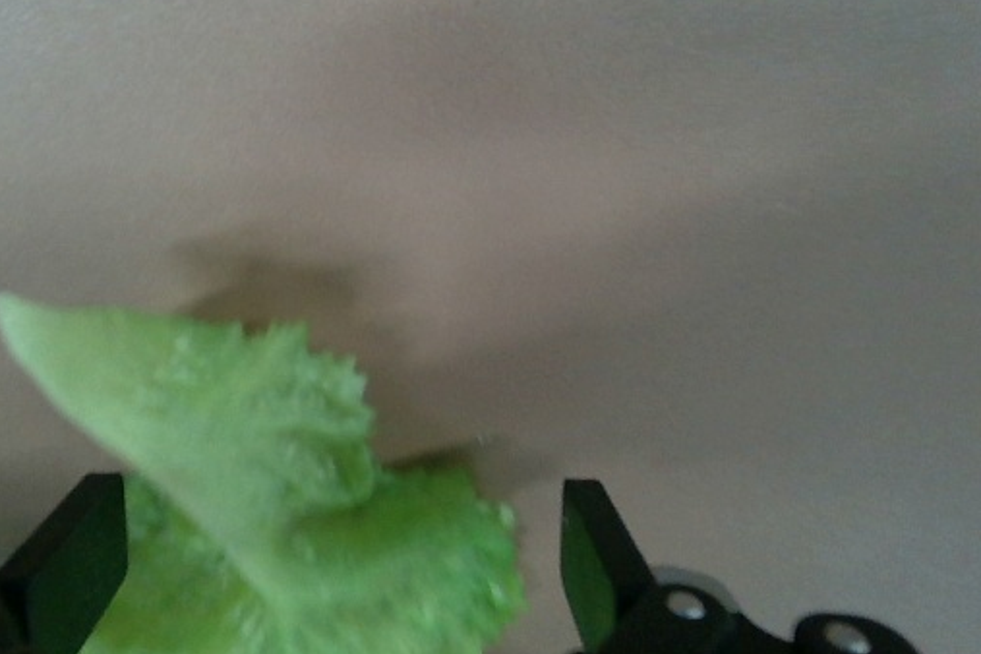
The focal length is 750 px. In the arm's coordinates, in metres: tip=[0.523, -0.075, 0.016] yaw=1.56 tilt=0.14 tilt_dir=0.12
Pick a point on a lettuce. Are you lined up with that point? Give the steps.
Lettuce: pixel (293, 564)
Where the gripper would land: (350, 496)
Error right in the picture ≈ -0.012 m
Error up in the picture ≈ -0.009 m
Picture right, in the arm's axes = (cos(yaw), sin(yaw)) = (cos(1.56), sin(1.56)) = (0.011, 1.000)
Picture up, in the arm's axes = (-sin(yaw), cos(yaw)) = (-1.000, 0.011)
Move = error right * picture right + error up * picture up = -0.012 * (0.011, 1.000) + (-0.009) * (-1.000, 0.011) = (0.009, -0.012) m
New position = tip + move = (0.523, -0.075) + (0.009, -0.012) = (0.532, -0.087) m
Distance to move = sqrt(0.009^2 + (-0.012)^2) = 0.015 m
Lined up (within 0.02 m)? 0.015 < 0.02, so yes
